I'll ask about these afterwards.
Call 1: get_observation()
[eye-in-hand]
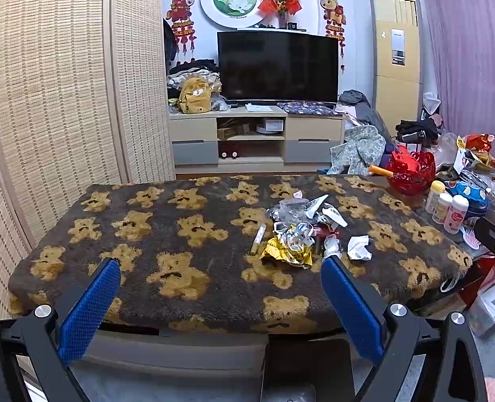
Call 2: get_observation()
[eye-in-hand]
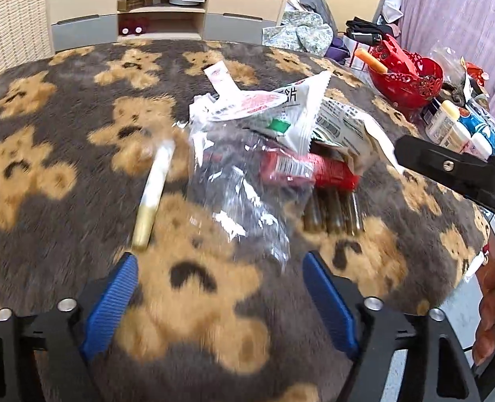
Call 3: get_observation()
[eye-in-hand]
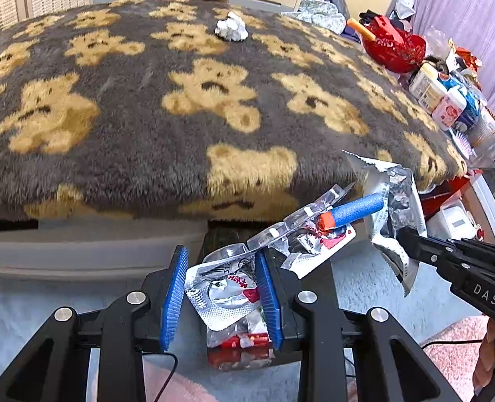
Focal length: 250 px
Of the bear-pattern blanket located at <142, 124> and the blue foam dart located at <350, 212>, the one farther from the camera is the bear-pattern blanket.
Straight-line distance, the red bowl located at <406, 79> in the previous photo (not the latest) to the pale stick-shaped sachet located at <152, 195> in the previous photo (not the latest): 55.5 centimeters.
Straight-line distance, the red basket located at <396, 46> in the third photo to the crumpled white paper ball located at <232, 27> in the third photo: 48.0 centimeters.
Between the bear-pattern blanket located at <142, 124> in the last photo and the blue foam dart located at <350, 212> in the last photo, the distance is 17.8 centimeters.
